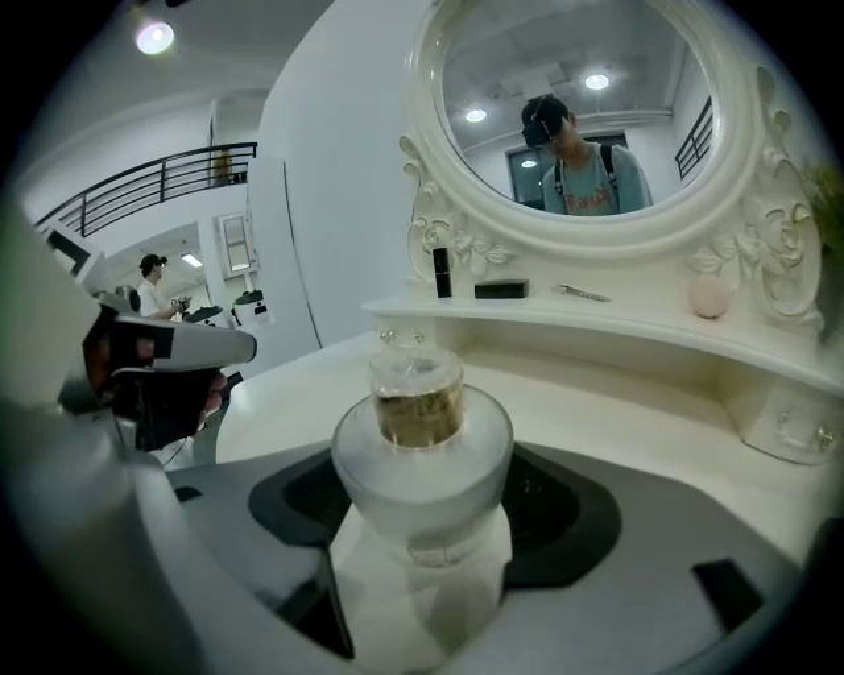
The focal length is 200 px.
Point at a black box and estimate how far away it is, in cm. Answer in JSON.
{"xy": [500, 289], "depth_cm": 23.2}
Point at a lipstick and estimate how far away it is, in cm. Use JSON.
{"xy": [442, 273], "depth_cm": 28.6}
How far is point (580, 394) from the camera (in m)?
0.18
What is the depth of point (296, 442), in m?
0.19
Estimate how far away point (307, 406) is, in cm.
25.0
